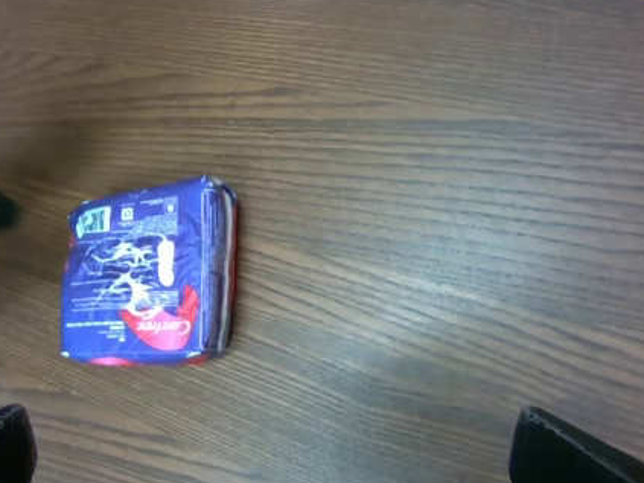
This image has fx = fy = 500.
I want the depth gap: how far behind the spot at (x=28, y=463) is the spot at (x=78, y=349)? Reply in plain English.
=> 24.5 cm farther.
So how far away from us is the spot at (x=487, y=453) in this picture? Reply in plain English.
=> 32.2 cm, roughly.
Please tell me the depth of the spot at (x=157, y=339) as seen from the camera. Reply in plain English.
=> The camera is 31.9 cm from the spot at (x=157, y=339).
